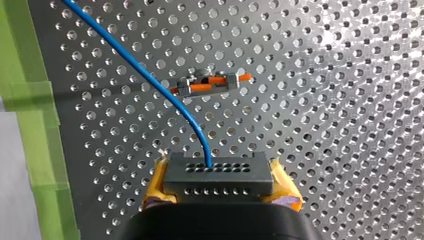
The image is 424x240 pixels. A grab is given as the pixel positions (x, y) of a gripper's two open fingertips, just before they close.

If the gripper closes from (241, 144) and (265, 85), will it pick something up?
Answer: No

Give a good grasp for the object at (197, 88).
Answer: [[209, 54], [215, 110]]

